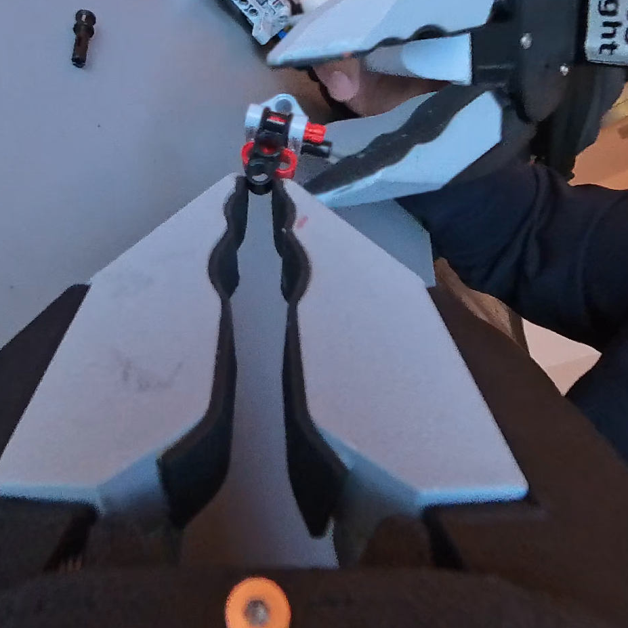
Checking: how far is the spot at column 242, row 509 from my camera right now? 17.7 cm
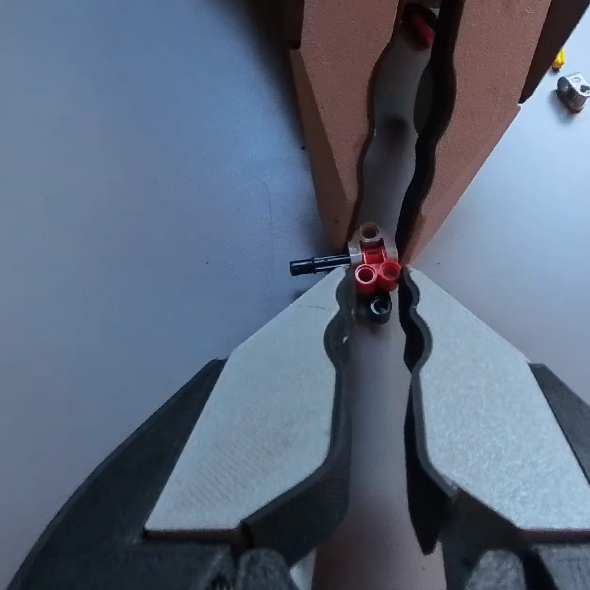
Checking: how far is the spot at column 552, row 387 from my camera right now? 8.0 cm
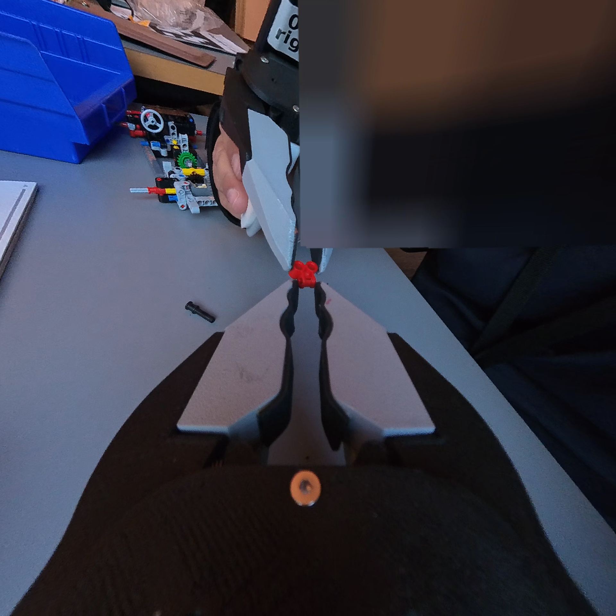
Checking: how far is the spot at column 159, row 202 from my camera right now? 28.5 cm
